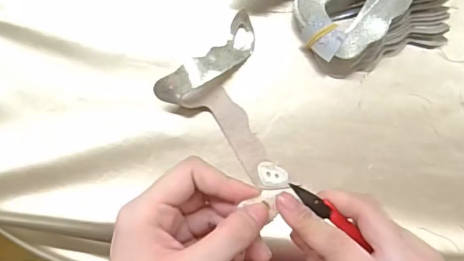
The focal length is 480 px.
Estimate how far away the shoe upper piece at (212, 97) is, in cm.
38.7
